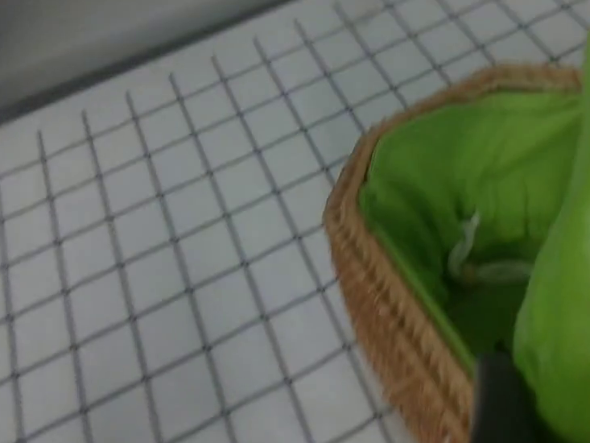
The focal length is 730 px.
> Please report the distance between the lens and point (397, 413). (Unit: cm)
44.5 centimetres.
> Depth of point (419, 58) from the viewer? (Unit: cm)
65.4 centimetres.
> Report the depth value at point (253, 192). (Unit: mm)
600 millimetres.
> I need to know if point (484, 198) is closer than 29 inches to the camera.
Yep.
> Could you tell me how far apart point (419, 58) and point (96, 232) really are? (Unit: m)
0.317 metres.
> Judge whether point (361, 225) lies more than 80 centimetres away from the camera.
Nope.
